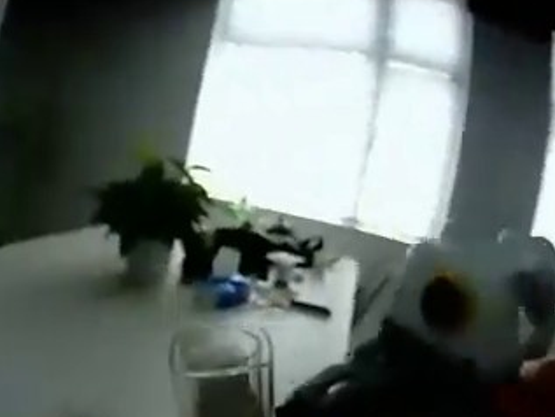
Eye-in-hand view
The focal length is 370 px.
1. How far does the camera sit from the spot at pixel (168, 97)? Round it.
Approx. 241 centimeters.
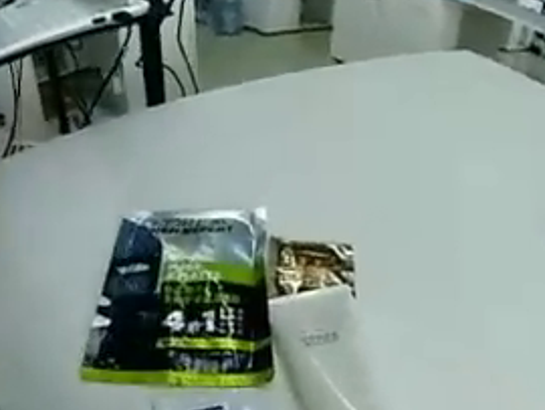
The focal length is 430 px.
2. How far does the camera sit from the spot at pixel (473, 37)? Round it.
Approx. 260 centimeters.
